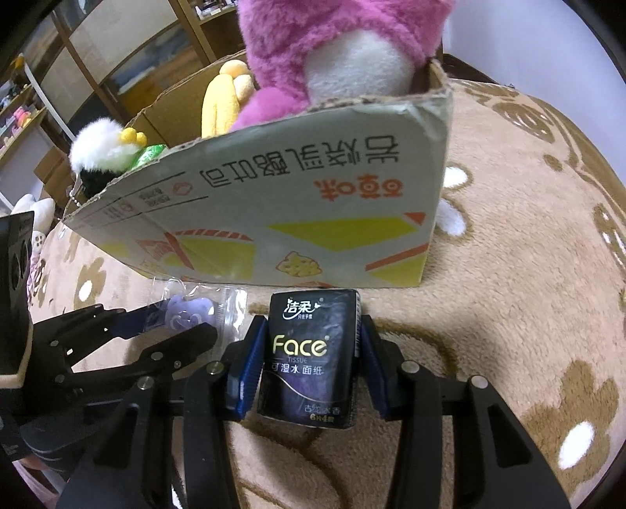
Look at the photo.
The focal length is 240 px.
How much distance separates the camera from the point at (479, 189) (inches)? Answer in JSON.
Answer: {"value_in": 5.5}
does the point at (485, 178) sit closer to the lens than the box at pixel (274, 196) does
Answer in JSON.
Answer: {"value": false}
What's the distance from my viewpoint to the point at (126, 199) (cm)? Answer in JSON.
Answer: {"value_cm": 7.9}
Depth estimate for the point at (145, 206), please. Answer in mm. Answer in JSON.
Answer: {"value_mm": 83}
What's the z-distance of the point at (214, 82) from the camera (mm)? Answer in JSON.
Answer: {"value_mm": 118}
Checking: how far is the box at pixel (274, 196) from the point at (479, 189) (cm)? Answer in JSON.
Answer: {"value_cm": 15.2}
